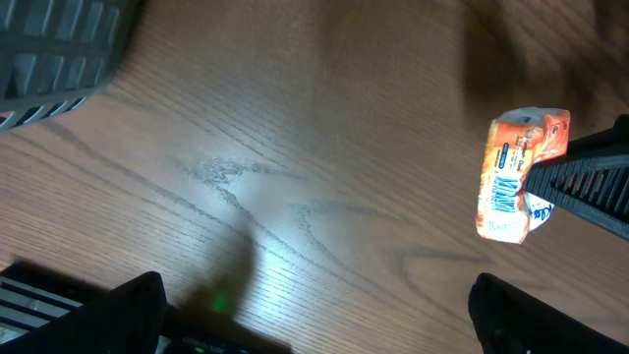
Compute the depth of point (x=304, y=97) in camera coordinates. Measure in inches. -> 11.3 in
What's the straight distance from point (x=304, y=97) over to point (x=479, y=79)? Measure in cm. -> 15.9 cm
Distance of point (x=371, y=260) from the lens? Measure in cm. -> 33.6 cm
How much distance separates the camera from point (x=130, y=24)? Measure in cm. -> 25.5 cm
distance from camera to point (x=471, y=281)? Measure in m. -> 0.347 m
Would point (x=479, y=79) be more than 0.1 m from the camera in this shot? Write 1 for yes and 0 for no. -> 1
